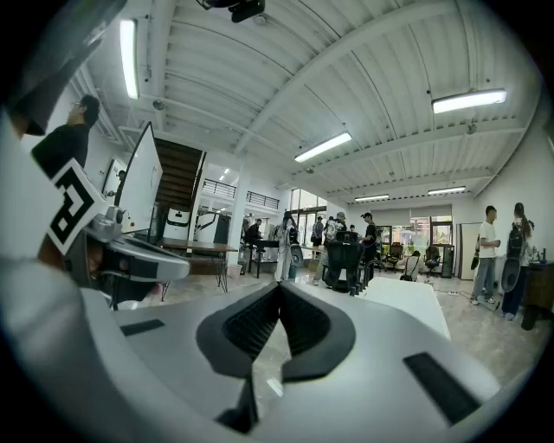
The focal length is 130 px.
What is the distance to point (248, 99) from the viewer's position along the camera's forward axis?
1.567 meters

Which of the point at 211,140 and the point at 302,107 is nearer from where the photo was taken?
the point at 302,107

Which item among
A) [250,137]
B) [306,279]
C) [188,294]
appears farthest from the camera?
[306,279]

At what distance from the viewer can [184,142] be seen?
7.580ft

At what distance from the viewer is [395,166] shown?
245.5 cm

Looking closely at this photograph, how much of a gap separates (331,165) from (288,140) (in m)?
1.213

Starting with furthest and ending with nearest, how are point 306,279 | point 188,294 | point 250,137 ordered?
point 306,279, point 250,137, point 188,294

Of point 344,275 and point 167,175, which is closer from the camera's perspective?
point 344,275

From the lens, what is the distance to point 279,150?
9.192 ft

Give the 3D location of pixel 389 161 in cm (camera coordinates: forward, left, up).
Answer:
(235.7, -261.0, 133.3)

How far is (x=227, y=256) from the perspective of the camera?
2.867m

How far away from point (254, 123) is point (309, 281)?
354.5 centimetres

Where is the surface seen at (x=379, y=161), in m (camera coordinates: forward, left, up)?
(2.478, -2.383, 1.342)

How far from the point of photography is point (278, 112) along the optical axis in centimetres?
182.1

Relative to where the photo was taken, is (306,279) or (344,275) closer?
(344,275)

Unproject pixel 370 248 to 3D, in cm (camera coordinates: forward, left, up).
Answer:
(277.6, -224.8, -74.7)

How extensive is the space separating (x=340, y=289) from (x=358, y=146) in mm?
2675

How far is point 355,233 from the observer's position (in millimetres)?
1635

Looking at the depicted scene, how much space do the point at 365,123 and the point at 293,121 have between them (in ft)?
4.072

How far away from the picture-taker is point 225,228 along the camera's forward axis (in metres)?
3.136

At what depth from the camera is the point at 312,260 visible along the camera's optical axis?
13.682ft

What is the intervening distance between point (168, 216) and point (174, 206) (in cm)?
30.8

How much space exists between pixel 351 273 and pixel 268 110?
2.662 metres
